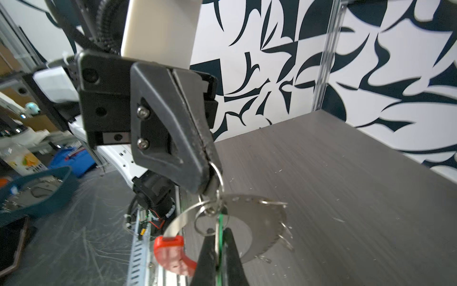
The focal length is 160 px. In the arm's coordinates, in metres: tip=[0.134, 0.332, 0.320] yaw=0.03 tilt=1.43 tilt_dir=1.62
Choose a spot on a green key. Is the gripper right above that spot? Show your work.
Green key: at (221, 237)
Going straight down, the gripper lands at: (216, 236)
Offset right in the picture ≈ 0.005 m
Offset up in the picture ≈ -0.006 m
Picture right, in the arm's axes = (cos(yaw), sin(yaw)) = (cos(0.03), sin(0.03)) = (1.000, 0.030)
Picture up, in the arm's axes = (-sin(yaw), cos(yaw)) = (-0.030, 1.000)
Move = offset right · picture right + offset up · picture up = 0.005 · (1.000, 0.030) + (-0.006) · (-0.030, 1.000) = (0.005, -0.006) m
Goal = tip + move = (0.134, 0.332) + (0.005, -0.006) = (0.139, 0.326) m
Length of the move = √(0.005² + (-0.006)²) = 0.008 m
Lined up (within 0.02 m)? 0.008 < 0.02, so yes
